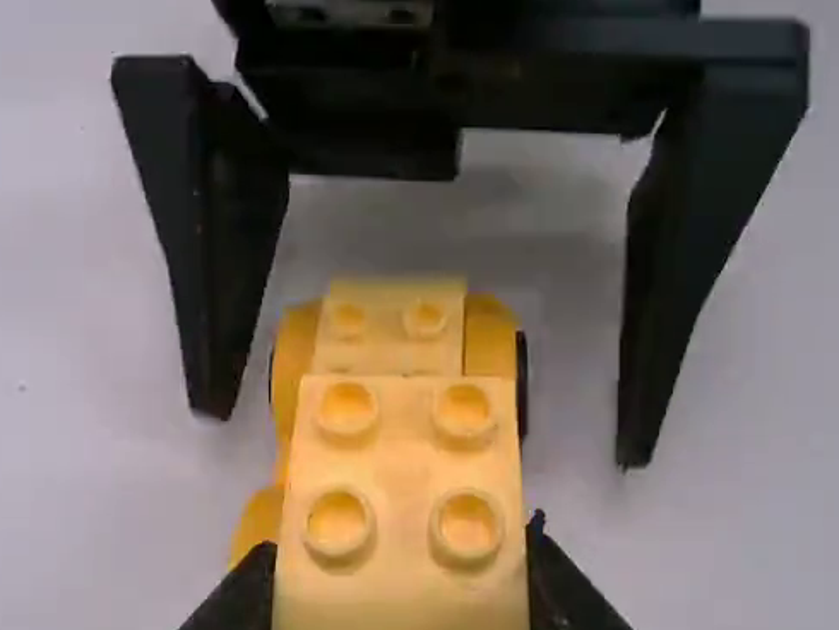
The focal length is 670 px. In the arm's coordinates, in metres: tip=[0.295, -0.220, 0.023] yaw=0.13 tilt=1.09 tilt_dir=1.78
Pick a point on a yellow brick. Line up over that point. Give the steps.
Yellow brick: pixel (403, 612)
Spot straight below the gripper: (403, 574)
Error right in the picture ~ 0.002 m
Error up in the picture ~ -0.008 m
Picture right, in the arm's axes = (cos(yaw), sin(yaw)) = (cos(0.13), sin(0.13)) = (0.992, 0.130)
Picture up, in the arm's axes = (-sin(yaw), cos(yaw)) = (-0.130, 0.992)
Move = error right * picture right + error up * picture up = 0.002 * (0.992, 0.130) + (-0.008) * (-0.130, 0.992) = (0.003, -0.008) m
New position = tip + move = (0.295, -0.220) + (0.003, -0.008) = (0.298, -0.228) m
Length of the move = sqrt(0.003**2 + (-0.008)**2) = 0.009 m
Lined up already (within 0.02 m)? 0.009 < 0.02, so yes
